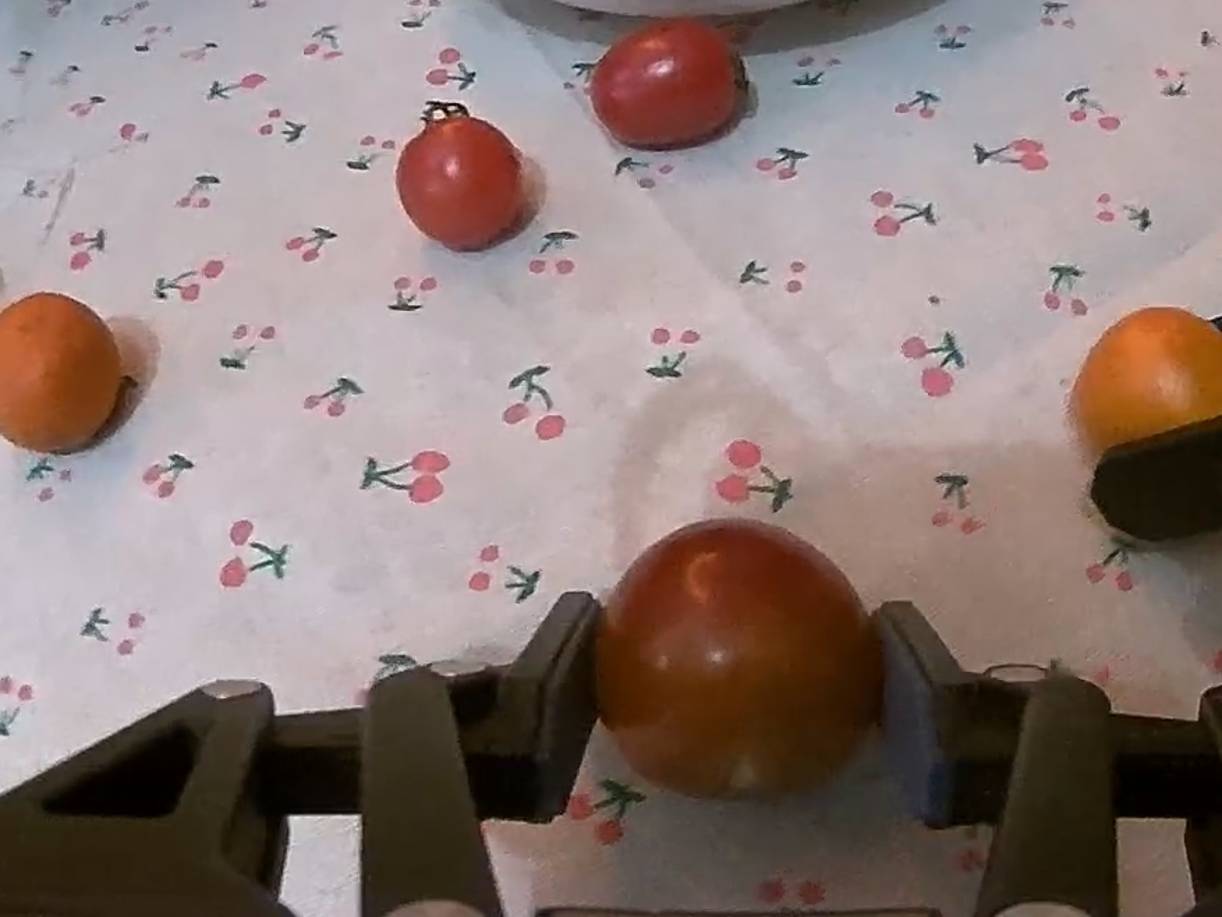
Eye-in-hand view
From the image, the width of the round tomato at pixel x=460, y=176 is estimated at 1.3 in.
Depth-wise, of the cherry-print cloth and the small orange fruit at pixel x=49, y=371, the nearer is the small orange fruit.
